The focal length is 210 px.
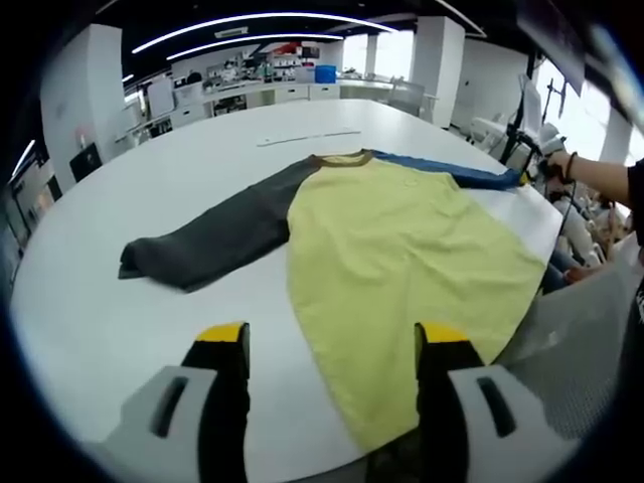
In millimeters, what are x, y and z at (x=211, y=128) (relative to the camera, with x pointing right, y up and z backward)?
(-461, 421, -657)

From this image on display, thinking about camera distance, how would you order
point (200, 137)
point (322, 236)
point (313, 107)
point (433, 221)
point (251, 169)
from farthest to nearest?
point (313, 107) > point (200, 137) > point (251, 169) > point (433, 221) > point (322, 236)

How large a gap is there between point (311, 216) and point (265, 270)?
0.093 metres

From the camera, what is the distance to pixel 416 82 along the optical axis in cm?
342.9

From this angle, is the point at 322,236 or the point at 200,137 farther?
the point at 200,137

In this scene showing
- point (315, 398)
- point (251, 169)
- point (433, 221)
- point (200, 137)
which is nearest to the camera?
point (315, 398)

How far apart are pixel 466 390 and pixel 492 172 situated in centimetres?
65.1

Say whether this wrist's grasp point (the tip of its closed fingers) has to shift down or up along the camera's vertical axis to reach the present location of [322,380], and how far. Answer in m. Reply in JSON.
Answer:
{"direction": "down", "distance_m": 0.069}

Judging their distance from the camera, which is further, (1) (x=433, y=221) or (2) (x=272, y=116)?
(2) (x=272, y=116)

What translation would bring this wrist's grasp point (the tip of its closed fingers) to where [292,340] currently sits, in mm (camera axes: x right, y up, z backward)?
(-31, -42, -46)

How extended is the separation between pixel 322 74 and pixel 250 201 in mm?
2715

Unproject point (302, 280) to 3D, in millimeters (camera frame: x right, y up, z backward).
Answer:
(-28, -45, -214)

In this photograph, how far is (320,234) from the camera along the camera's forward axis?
0.829ft

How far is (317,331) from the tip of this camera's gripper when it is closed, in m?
0.064

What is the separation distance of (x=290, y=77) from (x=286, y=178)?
600.1 cm

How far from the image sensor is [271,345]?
0.166 m

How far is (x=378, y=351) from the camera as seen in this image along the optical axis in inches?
6.41

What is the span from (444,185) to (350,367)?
1.141ft

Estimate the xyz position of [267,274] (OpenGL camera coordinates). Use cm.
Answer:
(-6.8, -4.1, -22.1)

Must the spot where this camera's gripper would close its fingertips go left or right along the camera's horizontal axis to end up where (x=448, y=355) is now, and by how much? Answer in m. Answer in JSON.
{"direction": "right", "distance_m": 0.053}

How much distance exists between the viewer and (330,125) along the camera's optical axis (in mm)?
612

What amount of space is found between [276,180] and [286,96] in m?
2.253

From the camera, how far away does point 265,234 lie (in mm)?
255

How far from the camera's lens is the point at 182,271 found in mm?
201

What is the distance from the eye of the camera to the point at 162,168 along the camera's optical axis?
0.425 m

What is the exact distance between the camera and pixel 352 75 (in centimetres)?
454.5
